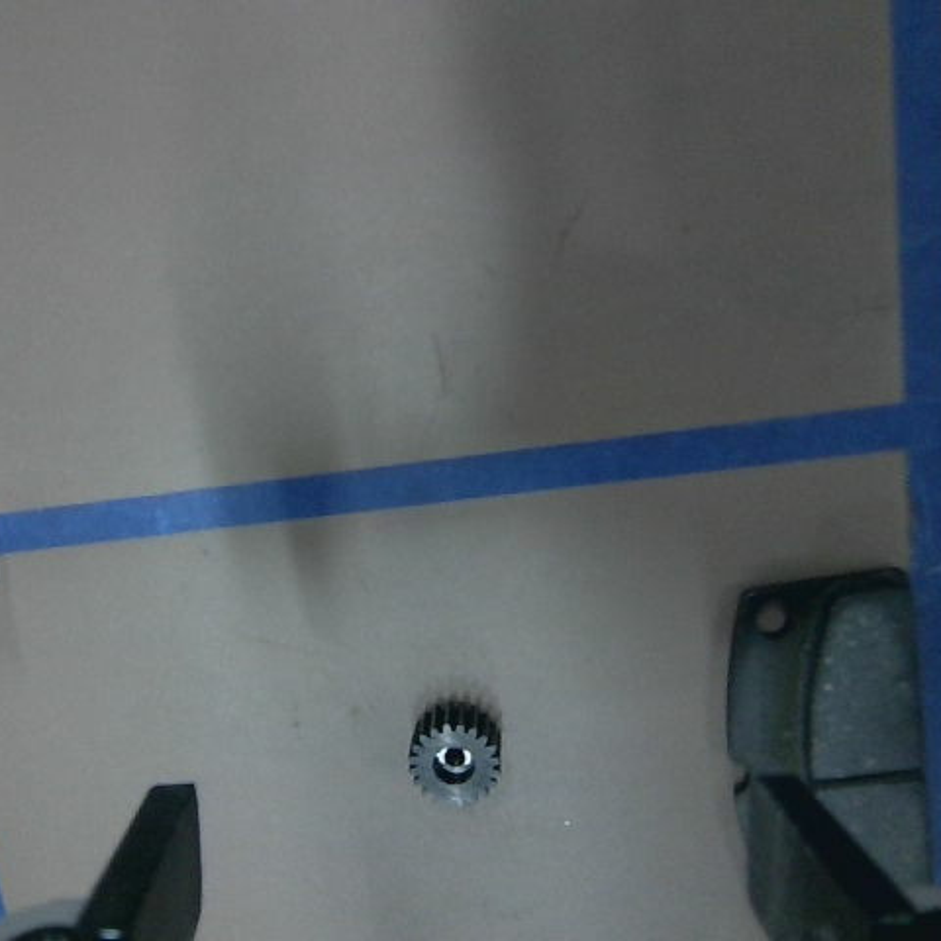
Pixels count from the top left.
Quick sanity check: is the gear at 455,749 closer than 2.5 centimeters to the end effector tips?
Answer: No.
